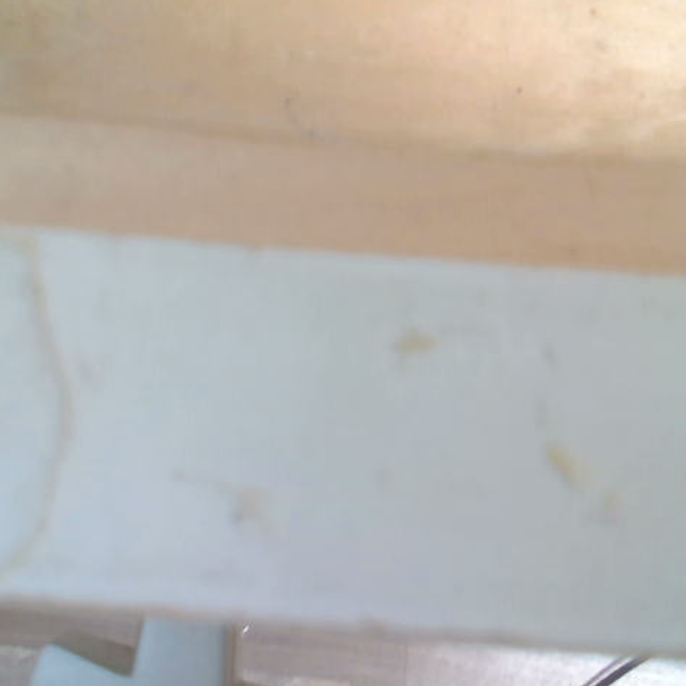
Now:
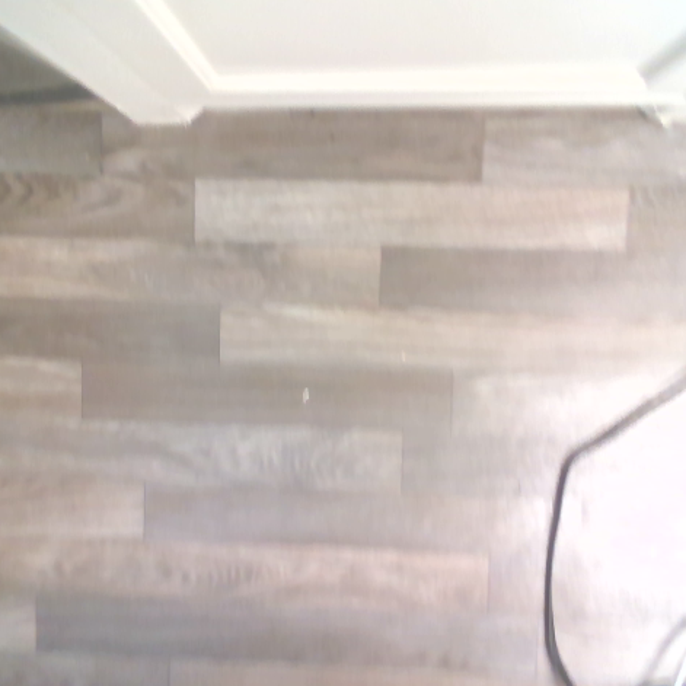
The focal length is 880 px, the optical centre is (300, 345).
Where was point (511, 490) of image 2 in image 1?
out of view
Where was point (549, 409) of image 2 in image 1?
[515, 667]
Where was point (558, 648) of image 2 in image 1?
out of view
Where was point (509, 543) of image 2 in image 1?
out of view
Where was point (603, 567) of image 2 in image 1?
out of view
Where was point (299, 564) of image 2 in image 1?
out of view
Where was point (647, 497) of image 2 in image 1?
out of view
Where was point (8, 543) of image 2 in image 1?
out of view
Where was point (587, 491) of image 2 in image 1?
out of view
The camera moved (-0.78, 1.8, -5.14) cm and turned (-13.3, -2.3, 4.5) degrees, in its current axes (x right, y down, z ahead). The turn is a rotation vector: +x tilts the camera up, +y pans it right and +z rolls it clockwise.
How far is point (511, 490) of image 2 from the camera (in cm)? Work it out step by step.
In image 1: out of view, so can't triangulate
Depth by eye ≈ 92.1 cm
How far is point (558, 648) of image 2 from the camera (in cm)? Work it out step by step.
In image 1: out of view, so can't triangulate
Depth by eye ≈ 93.2 cm
